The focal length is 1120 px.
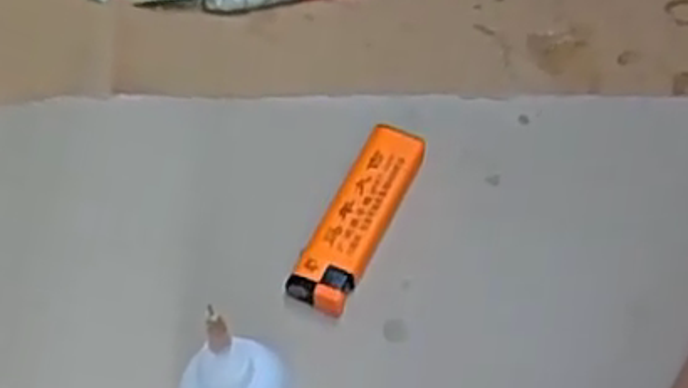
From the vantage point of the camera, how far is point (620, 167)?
0.456 m

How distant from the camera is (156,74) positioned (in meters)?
0.471

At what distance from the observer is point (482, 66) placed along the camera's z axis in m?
0.485

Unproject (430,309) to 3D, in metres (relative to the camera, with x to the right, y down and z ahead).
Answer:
(0.032, 0.043, 0.416)

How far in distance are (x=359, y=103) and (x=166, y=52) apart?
8.6cm

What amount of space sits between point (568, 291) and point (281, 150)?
0.418 ft

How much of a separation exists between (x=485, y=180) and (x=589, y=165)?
0.045 m

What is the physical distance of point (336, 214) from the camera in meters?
0.421

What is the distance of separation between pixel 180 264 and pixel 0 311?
0.222 feet

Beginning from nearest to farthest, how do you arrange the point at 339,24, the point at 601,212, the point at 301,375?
the point at 301,375 < the point at 601,212 < the point at 339,24

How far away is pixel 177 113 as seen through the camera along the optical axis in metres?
0.461

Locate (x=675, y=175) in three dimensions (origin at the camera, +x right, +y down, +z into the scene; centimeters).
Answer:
(13.7, -0.8, 45.9)

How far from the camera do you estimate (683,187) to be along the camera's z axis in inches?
17.90

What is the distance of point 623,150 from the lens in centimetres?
46.1

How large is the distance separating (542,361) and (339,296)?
0.080 meters

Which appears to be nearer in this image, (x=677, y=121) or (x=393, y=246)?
(x=393, y=246)

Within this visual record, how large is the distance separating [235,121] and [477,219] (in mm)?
107

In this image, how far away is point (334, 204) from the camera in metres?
0.425

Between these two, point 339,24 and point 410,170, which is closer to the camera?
point 410,170

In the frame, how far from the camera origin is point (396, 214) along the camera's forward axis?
42.6cm

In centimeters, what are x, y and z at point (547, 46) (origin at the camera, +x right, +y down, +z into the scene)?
(8.9, -6.5, 49.0)

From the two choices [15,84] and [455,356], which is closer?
[455,356]

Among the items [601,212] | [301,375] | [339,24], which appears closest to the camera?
[301,375]
